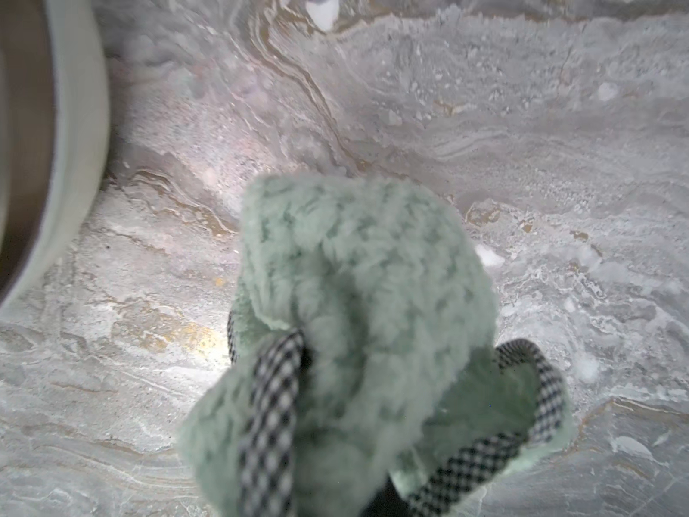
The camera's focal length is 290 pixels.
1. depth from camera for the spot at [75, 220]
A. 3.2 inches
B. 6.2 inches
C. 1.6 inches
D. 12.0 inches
B. 6.2 inches
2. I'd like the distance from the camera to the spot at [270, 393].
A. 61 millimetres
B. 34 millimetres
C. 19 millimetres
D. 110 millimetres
A. 61 millimetres
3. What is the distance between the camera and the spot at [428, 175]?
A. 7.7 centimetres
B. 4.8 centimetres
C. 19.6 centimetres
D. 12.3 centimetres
C. 19.6 centimetres
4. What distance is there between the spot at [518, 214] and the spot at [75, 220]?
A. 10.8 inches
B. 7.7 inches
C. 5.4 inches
A. 10.8 inches
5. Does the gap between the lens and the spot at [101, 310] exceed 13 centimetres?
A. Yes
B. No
A. Yes
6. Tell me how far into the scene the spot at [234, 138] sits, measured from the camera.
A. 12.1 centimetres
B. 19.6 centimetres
B. 19.6 centimetres
